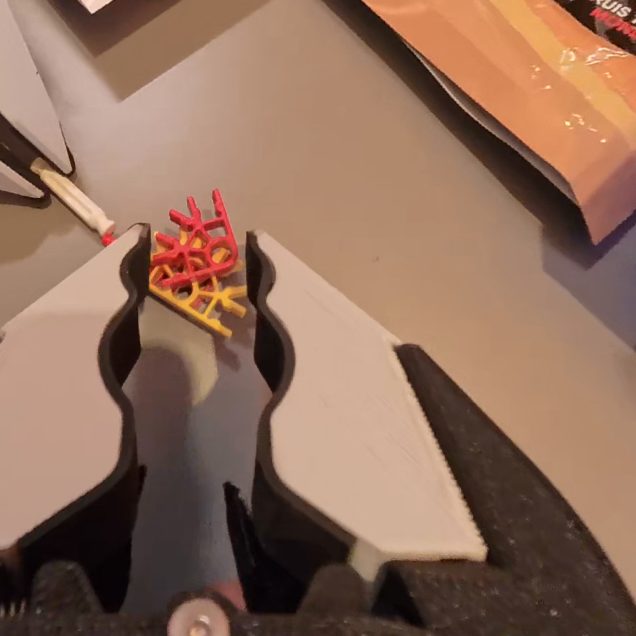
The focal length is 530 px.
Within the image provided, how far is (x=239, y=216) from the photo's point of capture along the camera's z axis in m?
0.167

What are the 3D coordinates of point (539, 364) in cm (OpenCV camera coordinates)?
(6.1, 1.2, 17.6)

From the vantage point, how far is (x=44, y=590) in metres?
0.054

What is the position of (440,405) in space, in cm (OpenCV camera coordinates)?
(1.7, 1.3, 8.9)

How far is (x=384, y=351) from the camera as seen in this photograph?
0.321 ft

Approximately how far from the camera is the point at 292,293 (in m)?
0.109

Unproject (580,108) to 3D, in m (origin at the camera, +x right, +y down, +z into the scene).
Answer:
(0.072, -0.062, 0.172)

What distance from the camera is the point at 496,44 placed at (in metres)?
0.173

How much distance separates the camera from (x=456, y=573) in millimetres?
67

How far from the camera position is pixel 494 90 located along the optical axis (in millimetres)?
171

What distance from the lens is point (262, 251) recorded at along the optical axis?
0.402 feet

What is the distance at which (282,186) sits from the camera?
0.561 ft
